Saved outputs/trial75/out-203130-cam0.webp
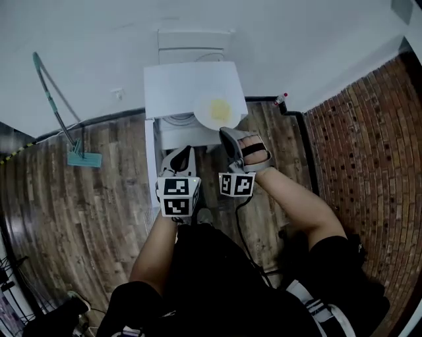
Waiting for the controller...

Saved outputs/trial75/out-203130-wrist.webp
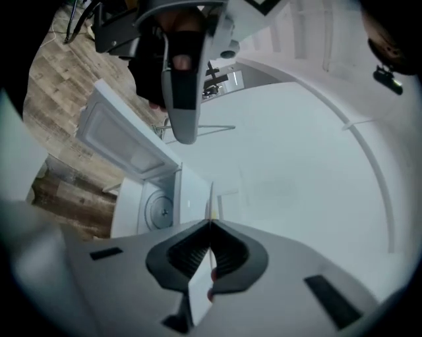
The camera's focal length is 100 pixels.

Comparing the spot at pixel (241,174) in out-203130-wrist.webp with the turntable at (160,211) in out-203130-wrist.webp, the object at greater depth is the spot at pixel (241,174) in out-203130-wrist.webp.
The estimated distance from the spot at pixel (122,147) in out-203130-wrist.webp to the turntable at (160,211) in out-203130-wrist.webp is 34 centimetres.
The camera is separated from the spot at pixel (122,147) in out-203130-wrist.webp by 26 centimetres.
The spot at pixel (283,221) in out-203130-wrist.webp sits 43 centimetres from the camera.
